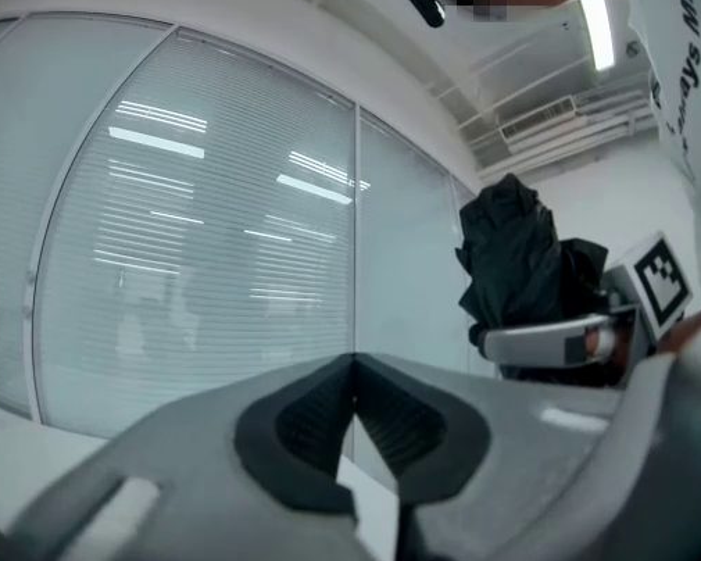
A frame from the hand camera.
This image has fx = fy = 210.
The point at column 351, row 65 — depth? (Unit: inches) 48.2 in
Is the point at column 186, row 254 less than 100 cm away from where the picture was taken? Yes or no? yes
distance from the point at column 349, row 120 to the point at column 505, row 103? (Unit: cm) 274.8 cm
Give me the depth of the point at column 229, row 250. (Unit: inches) 27.4 in
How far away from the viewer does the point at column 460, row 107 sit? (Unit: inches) 86.9 in
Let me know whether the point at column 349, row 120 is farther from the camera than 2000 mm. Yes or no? no
